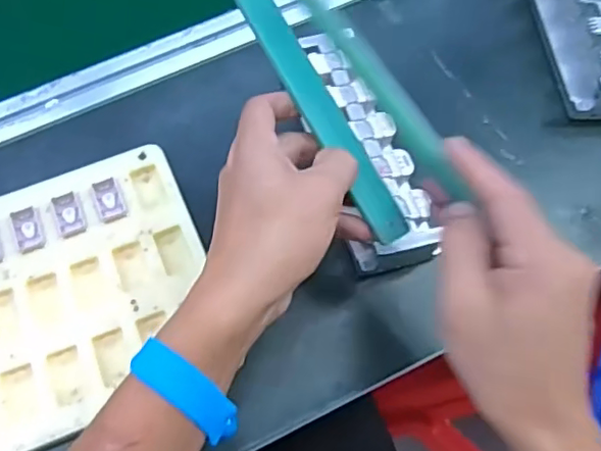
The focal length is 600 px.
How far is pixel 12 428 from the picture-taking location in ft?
1.221

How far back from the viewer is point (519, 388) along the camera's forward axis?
0.318m

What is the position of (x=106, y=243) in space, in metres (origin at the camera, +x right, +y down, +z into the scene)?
(-0.143, 0.013, 0.421)

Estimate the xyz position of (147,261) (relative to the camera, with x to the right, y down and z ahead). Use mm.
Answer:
(-112, 26, 422)

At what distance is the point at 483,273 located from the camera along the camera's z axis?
1.086ft

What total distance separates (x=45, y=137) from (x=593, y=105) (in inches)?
17.58

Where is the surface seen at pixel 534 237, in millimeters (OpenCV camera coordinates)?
(107, 3, 319)

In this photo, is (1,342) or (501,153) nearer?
(1,342)

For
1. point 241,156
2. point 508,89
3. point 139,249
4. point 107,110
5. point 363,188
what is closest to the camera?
point 241,156

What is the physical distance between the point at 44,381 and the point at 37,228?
109 millimetres

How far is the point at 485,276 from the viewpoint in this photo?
1.084ft

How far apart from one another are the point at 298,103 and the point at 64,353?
0.750ft

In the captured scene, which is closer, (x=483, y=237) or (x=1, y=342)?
(x=483, y=237)

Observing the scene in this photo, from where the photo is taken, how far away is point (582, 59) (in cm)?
54.3

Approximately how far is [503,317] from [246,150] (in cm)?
15.2

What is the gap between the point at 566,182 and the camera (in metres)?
0.515

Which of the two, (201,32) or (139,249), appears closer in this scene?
(139,249)

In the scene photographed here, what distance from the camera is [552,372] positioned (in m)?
0.326

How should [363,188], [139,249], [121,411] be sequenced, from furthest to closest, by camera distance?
[139,249] → [363,188] → [121,411]

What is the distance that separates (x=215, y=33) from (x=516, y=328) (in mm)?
364

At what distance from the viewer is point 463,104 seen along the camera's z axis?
0.536 metres

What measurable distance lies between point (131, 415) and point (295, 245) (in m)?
0.116

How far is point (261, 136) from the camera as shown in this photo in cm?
34.3
